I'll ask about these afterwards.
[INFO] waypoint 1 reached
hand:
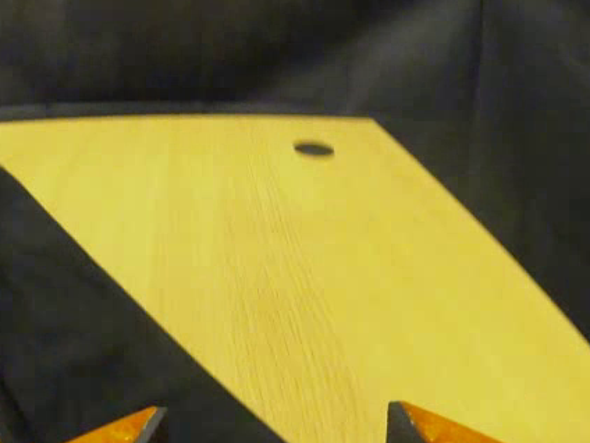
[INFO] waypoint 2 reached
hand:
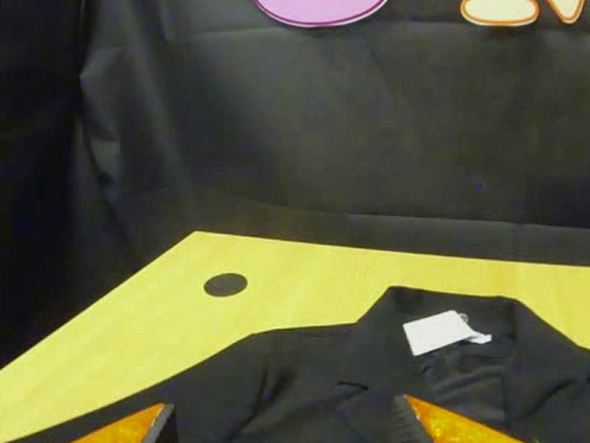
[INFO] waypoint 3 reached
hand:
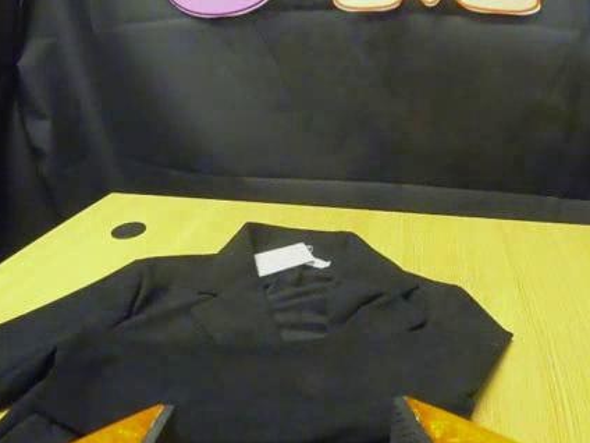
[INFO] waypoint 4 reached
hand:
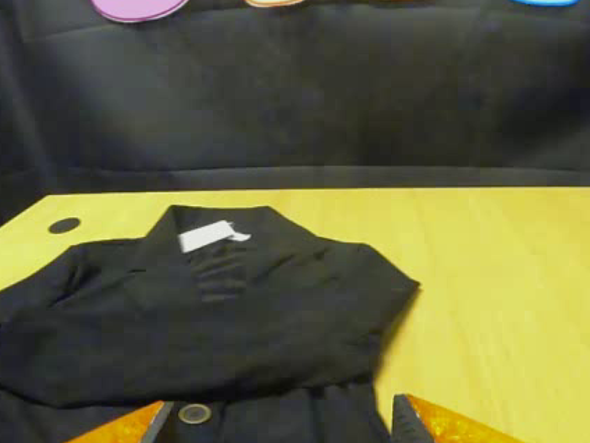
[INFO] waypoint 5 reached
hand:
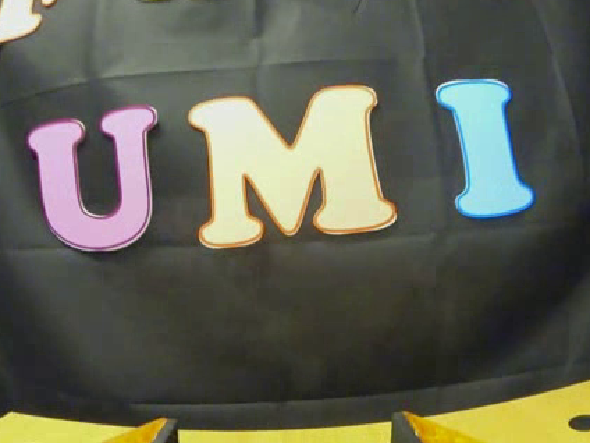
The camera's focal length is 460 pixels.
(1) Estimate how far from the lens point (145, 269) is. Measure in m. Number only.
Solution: 0.835
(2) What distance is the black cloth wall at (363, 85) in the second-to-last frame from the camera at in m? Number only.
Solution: 0.837
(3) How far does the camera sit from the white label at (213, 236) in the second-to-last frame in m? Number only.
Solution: 0.590
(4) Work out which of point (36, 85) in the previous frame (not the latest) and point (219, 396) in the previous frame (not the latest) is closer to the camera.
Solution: point (219, 396) in the previous frame (not the latest)
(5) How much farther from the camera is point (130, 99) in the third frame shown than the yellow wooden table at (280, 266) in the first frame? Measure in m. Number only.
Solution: 0.575
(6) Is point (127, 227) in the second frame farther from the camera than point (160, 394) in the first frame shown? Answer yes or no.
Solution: Yes.
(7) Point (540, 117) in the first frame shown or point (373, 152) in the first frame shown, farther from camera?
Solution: point (540, 117) in the first frame shown
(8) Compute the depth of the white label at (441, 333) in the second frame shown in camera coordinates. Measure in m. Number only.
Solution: 0.422
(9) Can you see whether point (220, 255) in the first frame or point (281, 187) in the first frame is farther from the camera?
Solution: point (281, 187) in the first frame
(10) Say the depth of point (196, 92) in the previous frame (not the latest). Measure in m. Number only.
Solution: 0.883
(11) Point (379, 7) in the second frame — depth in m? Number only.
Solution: 0.658
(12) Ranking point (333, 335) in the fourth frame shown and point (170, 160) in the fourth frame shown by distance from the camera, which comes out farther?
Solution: point (170, 160) in the fourth frame shown
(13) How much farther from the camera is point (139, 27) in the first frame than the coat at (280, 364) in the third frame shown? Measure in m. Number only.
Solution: 0.409
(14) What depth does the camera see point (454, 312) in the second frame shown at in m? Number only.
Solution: 0.450
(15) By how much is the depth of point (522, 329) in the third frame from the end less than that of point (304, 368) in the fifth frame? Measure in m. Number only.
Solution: 0.428
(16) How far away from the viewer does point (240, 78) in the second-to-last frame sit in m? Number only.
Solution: 0.862
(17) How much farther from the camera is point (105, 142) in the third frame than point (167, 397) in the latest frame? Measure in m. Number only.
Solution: 0.174
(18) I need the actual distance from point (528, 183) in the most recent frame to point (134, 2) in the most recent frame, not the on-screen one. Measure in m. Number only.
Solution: 0.935
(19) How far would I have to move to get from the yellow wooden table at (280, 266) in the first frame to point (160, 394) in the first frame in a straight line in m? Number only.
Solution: 0.156
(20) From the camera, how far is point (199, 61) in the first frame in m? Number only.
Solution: 0.826
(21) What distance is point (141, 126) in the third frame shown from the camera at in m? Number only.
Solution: 0.950
